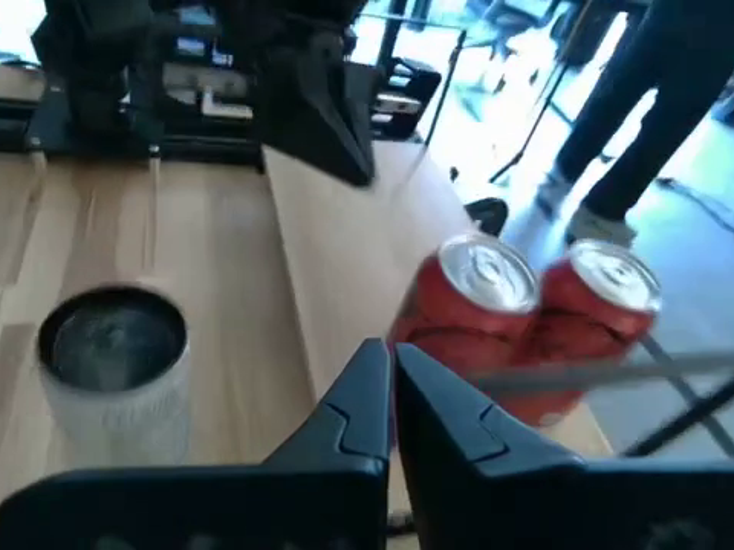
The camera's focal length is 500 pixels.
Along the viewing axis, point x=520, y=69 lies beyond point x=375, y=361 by 130.9in.
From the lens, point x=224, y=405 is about 13.7in away.
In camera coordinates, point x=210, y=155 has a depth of 21.5in.
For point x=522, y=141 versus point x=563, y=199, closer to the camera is point x=563, y=199.
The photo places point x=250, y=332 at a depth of 15.7in.
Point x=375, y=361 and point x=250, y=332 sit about 12.8in from each other.
